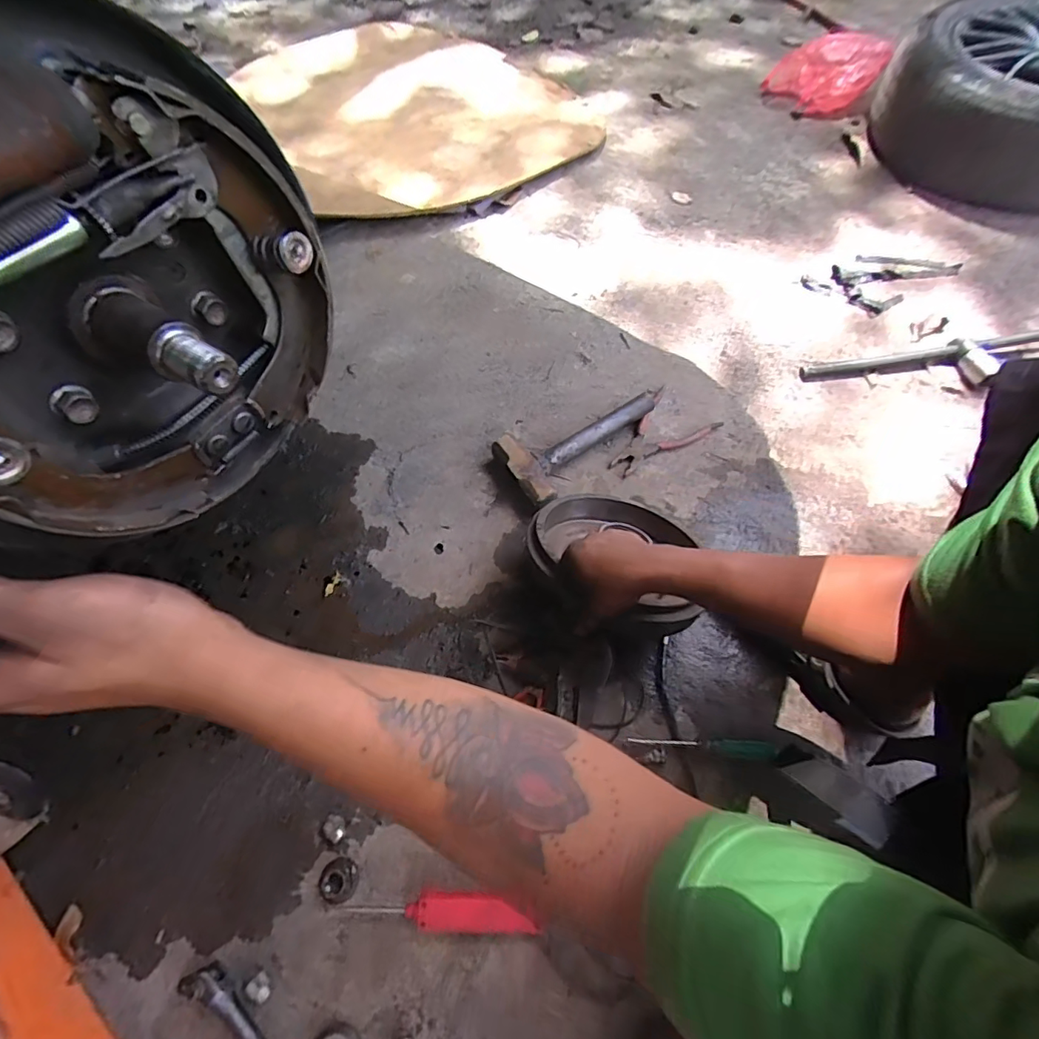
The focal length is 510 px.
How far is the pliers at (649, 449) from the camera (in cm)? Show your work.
Edge pixels: (621, 472), (723, 422)
Actual span parallel to the image plane ≈ 18.0 cm
Apparent span = sqrt((723 - 621)^2 + (472 - 422)^2) = 114 px
Distance from the camera = focal length * actual span / apparent span = 510 * 18.0 / 114 = 80.5 cm
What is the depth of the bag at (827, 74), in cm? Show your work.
Edge pixels: (761, 92), (893, 45)
Actual span parallel to the image plane ≈ 35.3 cm
Apparent span = sqrt((893 - 761)^2 + (92 - 45)^2) = 140 px
Distance from the camera = focal length * actual span / apparent span = 510 * 35.3 / 140 = 128.6 cm
